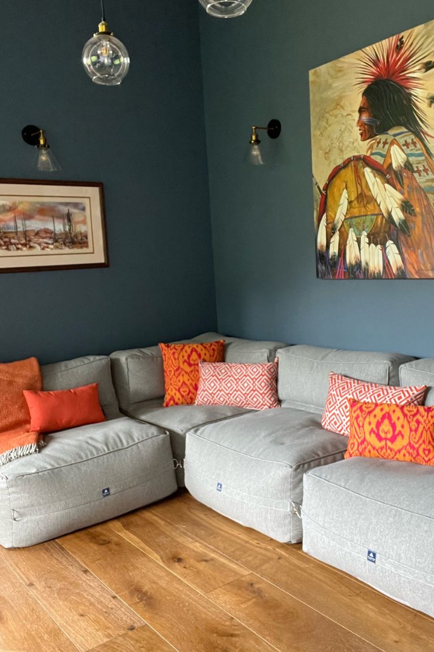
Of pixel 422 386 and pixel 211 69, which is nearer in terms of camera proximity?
pixel 422 386

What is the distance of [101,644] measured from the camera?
205 cm

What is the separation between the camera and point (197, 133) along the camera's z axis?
437 cm

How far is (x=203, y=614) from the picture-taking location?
2186 millimetres

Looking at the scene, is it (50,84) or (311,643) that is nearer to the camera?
(311,643)

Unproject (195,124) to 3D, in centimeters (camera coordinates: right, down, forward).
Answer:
(-15, -147, 436)

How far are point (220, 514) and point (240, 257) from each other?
1.90 m

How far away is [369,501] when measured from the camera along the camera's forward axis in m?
2.21

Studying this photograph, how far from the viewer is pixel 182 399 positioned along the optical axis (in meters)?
3.69

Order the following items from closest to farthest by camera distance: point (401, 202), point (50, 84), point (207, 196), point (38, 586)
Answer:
point (38, 586) < point (401, 202) < point (50, 84) < point (207, 196)

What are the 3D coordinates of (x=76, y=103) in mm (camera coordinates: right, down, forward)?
(-896, -1420, 3807)

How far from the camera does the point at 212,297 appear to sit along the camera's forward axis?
14.9 ft

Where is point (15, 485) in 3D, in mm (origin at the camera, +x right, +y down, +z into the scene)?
(-911, 722, 2697)

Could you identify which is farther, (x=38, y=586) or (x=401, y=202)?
(x=401, y=202)

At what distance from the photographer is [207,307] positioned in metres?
4.52

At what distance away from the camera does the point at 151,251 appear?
165 inches

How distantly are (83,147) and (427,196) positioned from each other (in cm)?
217

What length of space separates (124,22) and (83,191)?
46.1 inches

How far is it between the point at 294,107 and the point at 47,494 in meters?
2.62

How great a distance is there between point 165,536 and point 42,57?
9.47ft

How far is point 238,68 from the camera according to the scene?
401 centimetres

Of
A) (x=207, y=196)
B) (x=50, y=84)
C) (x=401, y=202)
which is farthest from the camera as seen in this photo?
(x=207, y=196)

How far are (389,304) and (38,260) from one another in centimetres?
211
